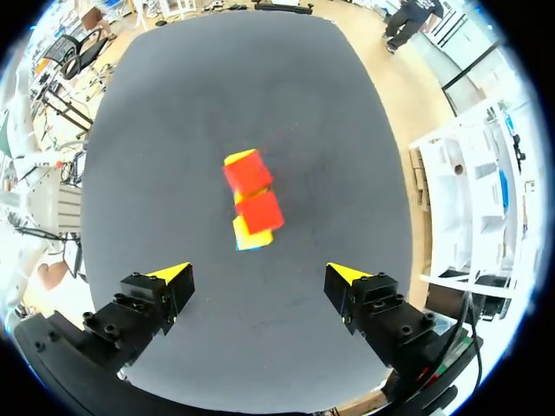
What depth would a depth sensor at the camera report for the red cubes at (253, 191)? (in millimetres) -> 149 mm
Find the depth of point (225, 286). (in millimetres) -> 249 mm
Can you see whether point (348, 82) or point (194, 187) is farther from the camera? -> point (348, 82)
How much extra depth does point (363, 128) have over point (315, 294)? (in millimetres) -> 41 mm
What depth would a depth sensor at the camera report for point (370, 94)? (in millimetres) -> 313 mm
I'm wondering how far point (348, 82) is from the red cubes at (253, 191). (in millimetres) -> 358 mm
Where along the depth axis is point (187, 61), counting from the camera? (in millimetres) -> 290 mm
